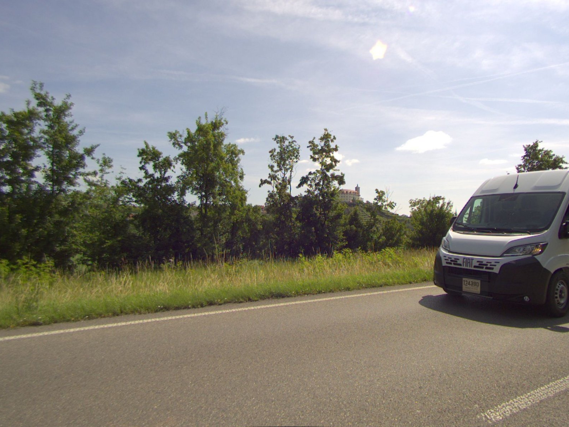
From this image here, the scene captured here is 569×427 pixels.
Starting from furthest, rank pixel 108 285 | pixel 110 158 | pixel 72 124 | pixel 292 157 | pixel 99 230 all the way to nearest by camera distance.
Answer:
pixel 292 157
pixel 110 158
pixel 99 230
pixel 72 124
pixel 108 285

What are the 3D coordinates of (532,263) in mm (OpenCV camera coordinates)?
(4401, 857, 6135)

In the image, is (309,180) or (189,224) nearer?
(189,224)

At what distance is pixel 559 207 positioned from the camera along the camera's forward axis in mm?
7595

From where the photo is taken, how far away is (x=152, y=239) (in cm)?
1967

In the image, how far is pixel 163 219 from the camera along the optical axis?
19.5 metres

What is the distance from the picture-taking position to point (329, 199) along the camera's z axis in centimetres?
2624

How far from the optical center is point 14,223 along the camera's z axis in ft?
49.9

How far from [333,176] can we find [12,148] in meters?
18.1

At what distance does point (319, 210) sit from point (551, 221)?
64.5 ft

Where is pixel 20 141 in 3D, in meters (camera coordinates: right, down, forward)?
(-11.50, -2.99, 15.46)

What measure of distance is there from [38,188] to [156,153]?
20.3ft

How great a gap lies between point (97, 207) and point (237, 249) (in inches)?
338

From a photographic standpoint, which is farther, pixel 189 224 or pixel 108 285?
pixel 189 224

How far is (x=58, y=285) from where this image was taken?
11.3m

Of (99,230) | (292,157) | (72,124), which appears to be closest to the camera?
(72,124)

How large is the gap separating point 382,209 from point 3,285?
2434 cm

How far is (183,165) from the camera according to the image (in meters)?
22.3

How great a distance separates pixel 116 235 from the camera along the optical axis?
66.3 feet

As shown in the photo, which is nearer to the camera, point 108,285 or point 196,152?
point 108,285

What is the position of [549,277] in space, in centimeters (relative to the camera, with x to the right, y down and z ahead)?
(461, 106, 599)

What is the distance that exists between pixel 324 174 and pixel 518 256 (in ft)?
59.4

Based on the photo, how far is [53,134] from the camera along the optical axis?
1544cm
